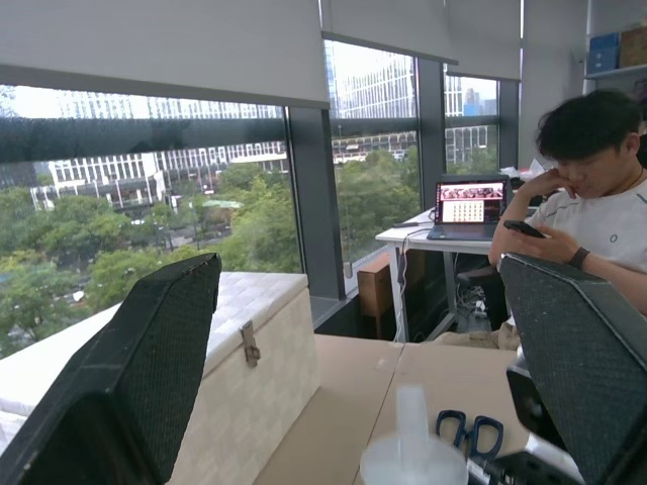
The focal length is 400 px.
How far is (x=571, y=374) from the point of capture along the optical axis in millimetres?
73

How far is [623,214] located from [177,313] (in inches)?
42.37

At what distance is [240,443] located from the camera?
41.3 centimetres

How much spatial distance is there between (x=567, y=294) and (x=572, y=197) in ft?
3.525

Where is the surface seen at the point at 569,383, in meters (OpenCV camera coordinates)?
(0.046, 0.026, 0.074)

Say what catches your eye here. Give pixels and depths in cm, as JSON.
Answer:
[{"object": "seated person", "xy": [596, 211], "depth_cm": 92.7}]

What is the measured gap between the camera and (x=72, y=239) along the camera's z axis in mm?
857

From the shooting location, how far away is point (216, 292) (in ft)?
0.333

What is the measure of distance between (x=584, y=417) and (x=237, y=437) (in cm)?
40.4

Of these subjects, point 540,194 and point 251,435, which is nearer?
point 251,435

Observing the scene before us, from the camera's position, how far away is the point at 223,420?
39.3 cm

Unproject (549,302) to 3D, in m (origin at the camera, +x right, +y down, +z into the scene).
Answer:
(0.046, 0.012, 0.081)

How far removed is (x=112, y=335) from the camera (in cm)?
6.4

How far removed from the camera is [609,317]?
0.215 feet

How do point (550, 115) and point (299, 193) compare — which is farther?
point (299, 193)

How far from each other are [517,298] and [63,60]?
0.792 meters

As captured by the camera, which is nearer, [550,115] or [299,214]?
[550,115]

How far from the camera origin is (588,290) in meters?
0.072
